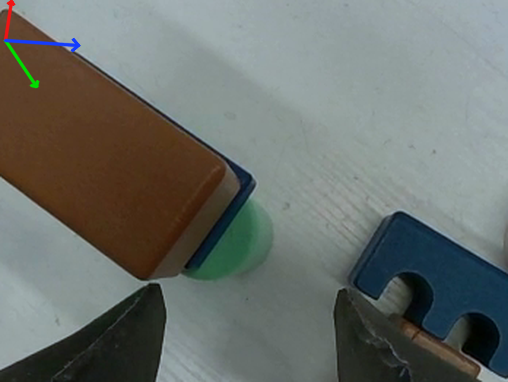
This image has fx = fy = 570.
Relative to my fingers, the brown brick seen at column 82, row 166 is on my left.
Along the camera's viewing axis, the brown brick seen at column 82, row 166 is 0.116 m out.
